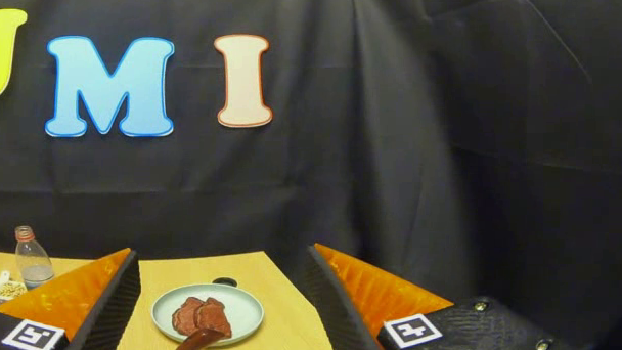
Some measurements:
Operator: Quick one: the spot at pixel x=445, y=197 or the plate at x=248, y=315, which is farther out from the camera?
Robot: The spot at pixel x=445, y=197
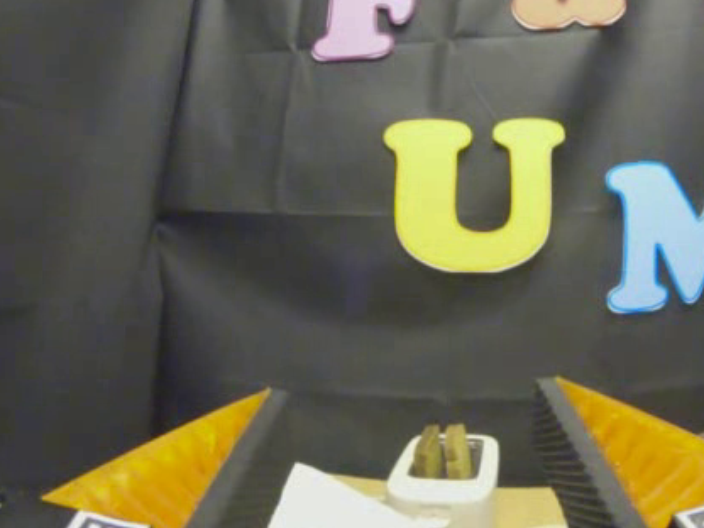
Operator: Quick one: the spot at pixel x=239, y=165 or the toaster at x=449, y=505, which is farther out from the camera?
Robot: The spot at pixel x=239, y=165
